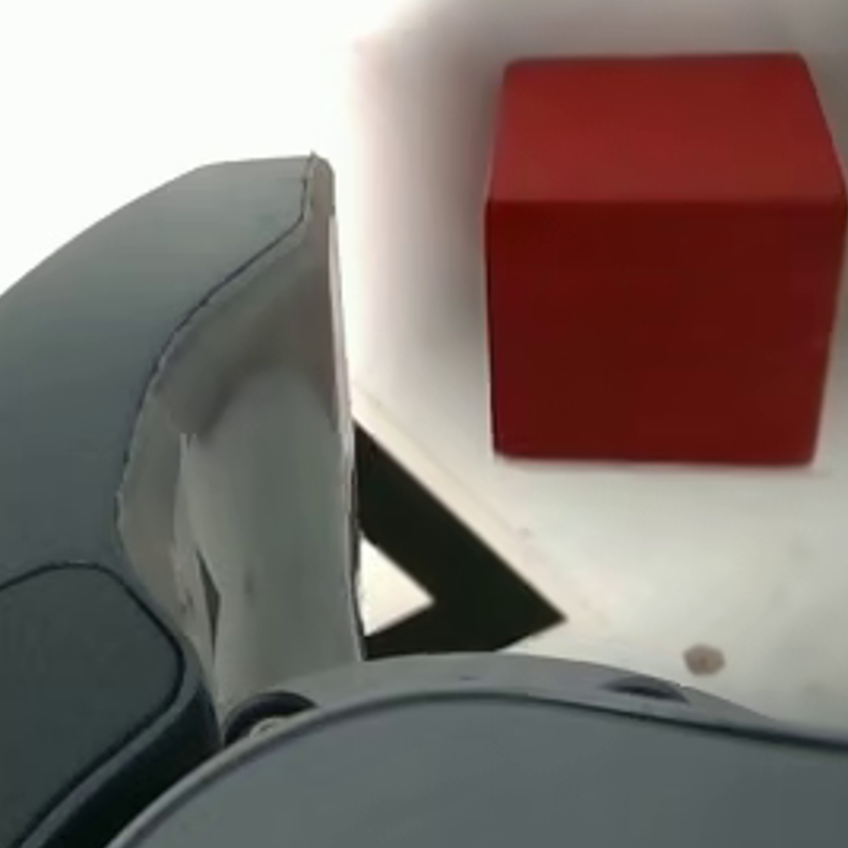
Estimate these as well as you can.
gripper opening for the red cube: 4.0 cm.
